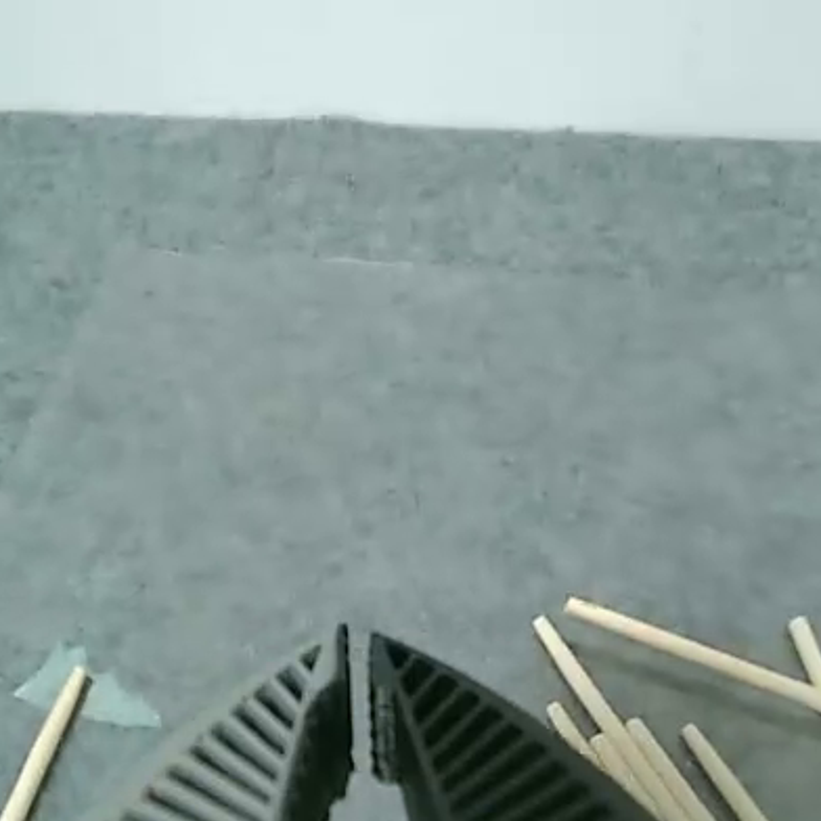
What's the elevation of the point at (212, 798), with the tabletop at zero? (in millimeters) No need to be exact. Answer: 154mm
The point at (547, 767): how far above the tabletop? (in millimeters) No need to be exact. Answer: 151mm
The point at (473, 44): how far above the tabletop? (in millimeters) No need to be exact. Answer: 36mm
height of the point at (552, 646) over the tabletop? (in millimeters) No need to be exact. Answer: 0mm
